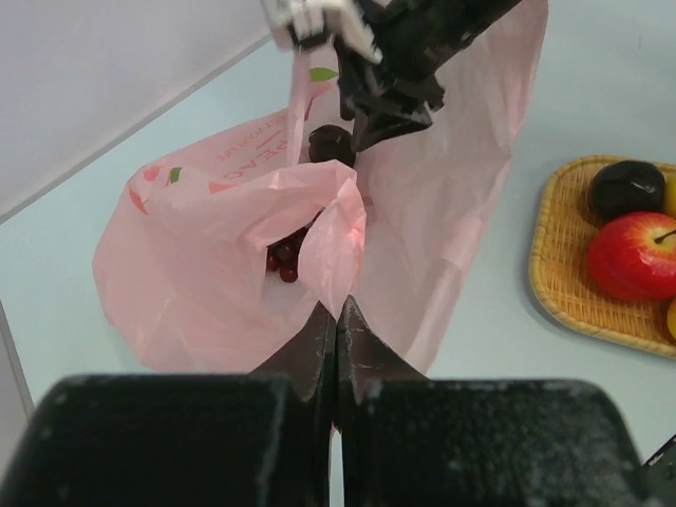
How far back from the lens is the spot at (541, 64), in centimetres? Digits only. 52.9
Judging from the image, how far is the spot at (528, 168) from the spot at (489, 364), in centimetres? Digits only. 23.2
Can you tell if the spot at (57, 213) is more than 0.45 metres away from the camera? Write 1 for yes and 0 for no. 1
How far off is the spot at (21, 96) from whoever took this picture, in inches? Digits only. 20.7
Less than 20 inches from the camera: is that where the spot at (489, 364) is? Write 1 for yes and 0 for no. 1
